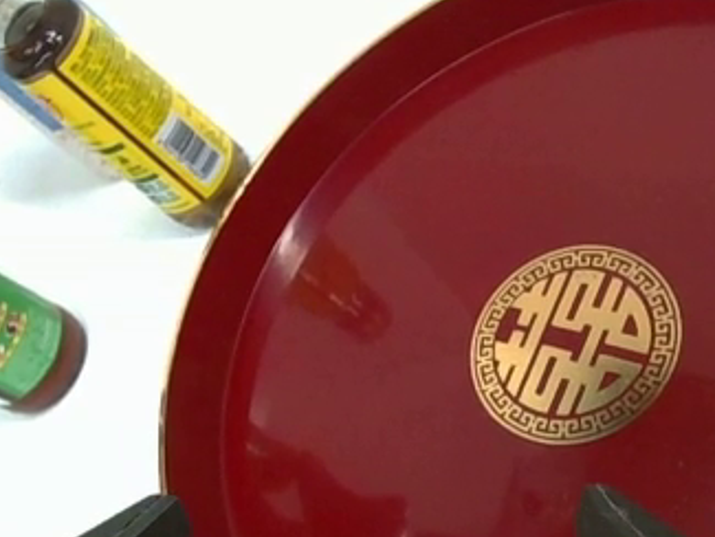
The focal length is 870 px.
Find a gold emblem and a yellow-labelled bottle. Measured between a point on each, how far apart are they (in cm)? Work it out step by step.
Gold emblem: at (577, 335), depth ≈ 28.3 cm
Yellow-labelled bottle: at (64, 58), depth ≈ 30.5 cm
Offset in the image plane ≈ 20.4 cm
Depth offset = 30.5 - 28.3 = 2.2 cm
Total distance = √(offset in the image plane² + depth offset²) = √(20.4² + 2.2²) = 20.5 cm
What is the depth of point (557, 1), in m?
0.329
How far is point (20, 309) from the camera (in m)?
0.367
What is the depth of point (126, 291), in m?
0.399
